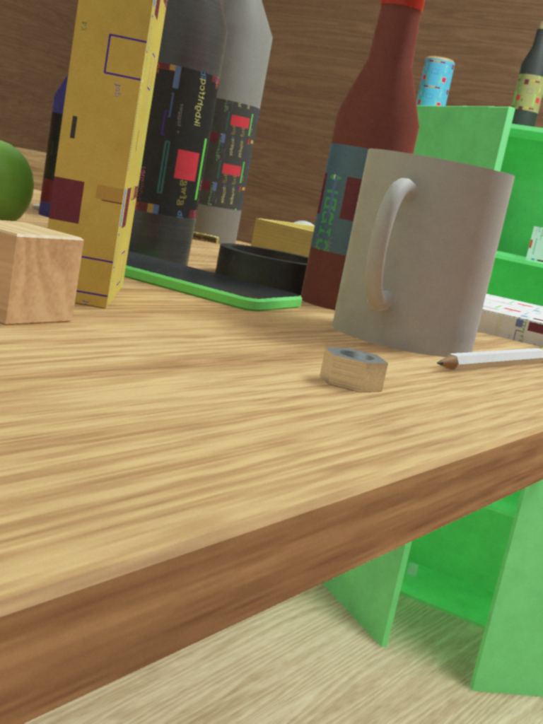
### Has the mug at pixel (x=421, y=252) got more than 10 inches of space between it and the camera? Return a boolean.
True

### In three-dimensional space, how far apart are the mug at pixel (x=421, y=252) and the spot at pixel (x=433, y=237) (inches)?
0.4 inches

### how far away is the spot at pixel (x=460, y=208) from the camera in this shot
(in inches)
19.8 inches

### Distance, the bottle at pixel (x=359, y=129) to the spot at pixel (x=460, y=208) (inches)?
5.5 inches

